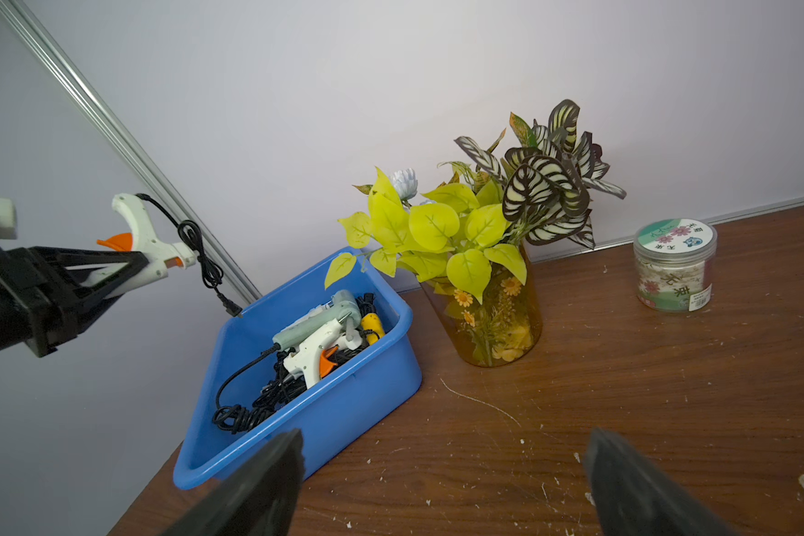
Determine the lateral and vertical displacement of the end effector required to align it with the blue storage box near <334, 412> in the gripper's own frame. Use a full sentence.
It's 134 millimeters to the left and 235 millimeters down in the gripper's frame.
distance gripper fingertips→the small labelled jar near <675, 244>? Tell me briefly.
Approximately 411 millimeters.
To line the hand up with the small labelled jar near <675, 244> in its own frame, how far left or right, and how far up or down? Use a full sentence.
The gripper should go 287 millimeters to the right and 47 millimeters down.
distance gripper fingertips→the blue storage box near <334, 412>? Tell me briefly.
Approximately 347 millimeters.
